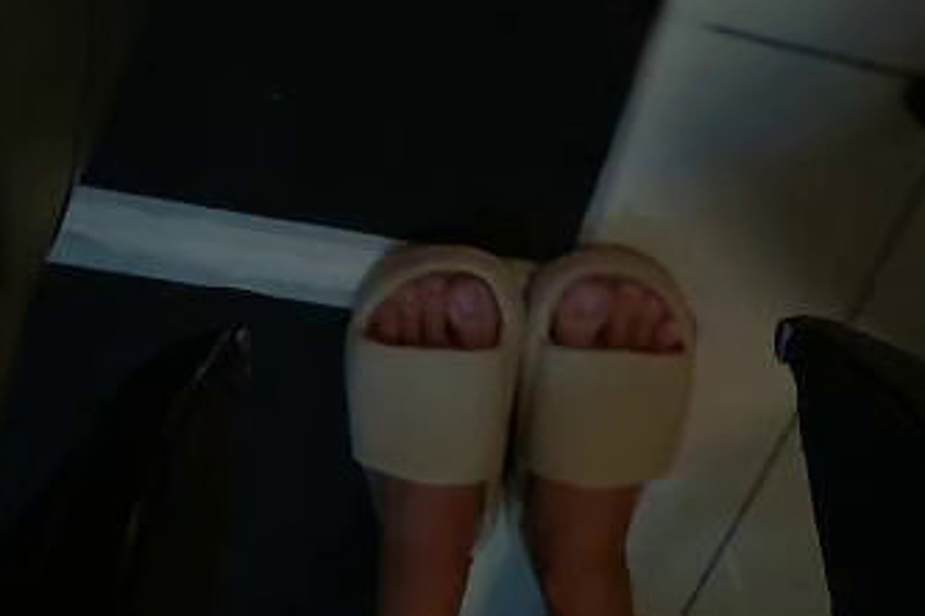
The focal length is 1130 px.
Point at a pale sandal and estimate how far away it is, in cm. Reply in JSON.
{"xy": [600, 419], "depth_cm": 62.5}
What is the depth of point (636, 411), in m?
0.627
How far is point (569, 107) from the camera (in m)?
0.583
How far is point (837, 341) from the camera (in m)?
0.101
